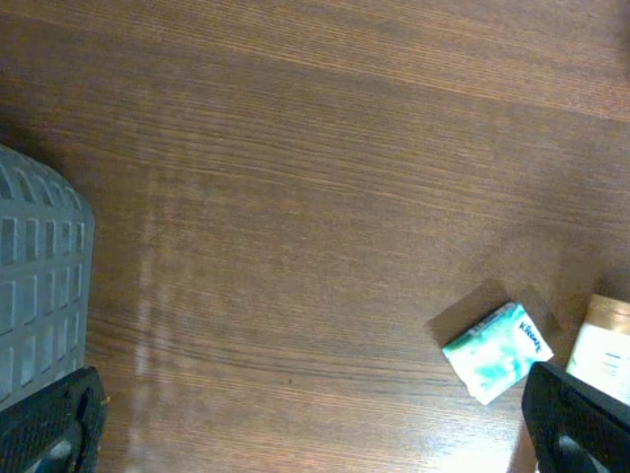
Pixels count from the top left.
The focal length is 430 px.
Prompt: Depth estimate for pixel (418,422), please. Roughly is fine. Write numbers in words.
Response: fifteen inches

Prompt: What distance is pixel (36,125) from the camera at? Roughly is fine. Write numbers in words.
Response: fourteen inches

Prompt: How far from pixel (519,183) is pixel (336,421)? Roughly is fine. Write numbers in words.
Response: eleven inches

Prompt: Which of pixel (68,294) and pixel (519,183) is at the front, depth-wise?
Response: pixel (68,294)

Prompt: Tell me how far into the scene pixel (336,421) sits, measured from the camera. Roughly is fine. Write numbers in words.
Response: fifteen inches

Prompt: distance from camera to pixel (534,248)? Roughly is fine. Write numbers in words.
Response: fifteen inches

